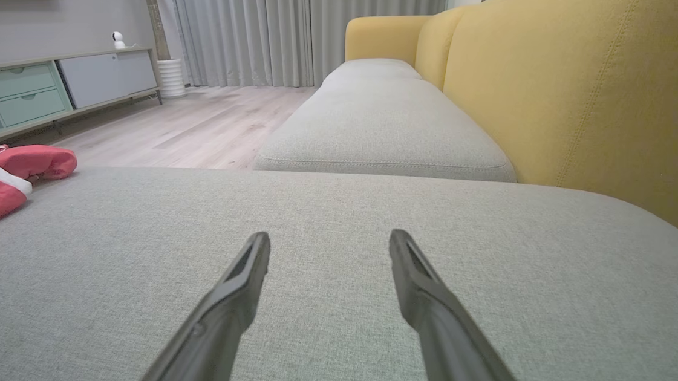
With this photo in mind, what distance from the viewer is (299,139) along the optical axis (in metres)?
0.666

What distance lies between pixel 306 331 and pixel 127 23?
3.625 meters

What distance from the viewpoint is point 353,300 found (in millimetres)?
215

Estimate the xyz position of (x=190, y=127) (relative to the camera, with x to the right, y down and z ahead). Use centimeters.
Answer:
(-106.3, -45.1, 211.7)

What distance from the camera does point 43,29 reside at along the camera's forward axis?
202.6cm

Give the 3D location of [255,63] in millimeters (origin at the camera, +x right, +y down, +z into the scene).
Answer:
(-1006, -1518, 3664)

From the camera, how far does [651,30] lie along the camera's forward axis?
16.87 inches

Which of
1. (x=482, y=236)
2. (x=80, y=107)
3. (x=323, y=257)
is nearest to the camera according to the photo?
(x=323, y=257)

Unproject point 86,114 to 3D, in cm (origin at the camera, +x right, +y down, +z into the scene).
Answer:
(-212.2, -64.5, 241.9)

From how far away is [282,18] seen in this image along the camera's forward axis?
3.426 metres

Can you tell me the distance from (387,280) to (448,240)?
0.275 feet

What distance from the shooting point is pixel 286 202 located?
34.4 centimetres

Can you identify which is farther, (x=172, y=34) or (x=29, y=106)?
(x=172, y=34)

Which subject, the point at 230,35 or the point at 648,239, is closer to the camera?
the point at 648,239

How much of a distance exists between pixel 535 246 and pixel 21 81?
252.9 centimetres

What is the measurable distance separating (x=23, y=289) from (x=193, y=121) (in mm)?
2269

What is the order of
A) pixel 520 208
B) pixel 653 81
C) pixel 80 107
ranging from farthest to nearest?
pixel 80 107 > pixel 653 81 > pixel 520 208

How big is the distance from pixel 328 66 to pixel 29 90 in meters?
2.694

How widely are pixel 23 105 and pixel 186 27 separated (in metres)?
2.393

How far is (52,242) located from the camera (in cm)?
27.4

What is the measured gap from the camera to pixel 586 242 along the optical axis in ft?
0.965

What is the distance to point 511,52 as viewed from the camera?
0.762 meters

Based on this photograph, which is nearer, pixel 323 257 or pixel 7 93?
pixel 323 257
